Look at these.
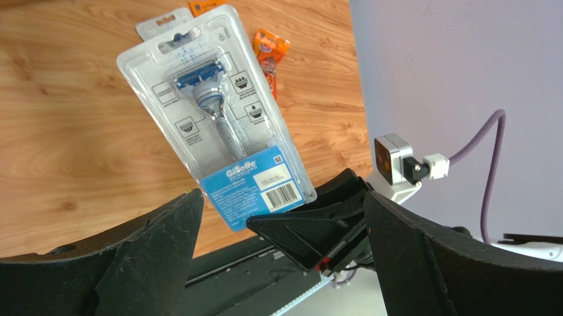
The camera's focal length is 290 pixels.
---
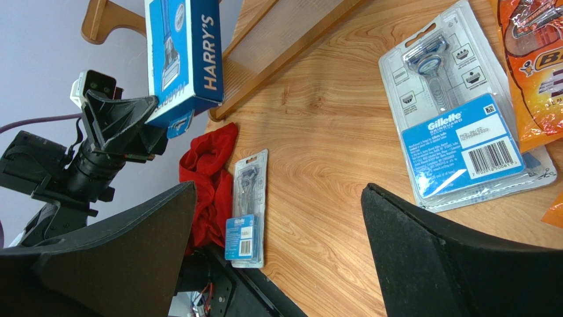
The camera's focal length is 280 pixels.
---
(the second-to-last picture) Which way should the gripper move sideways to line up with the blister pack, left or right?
left
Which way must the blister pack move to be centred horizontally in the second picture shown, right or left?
left
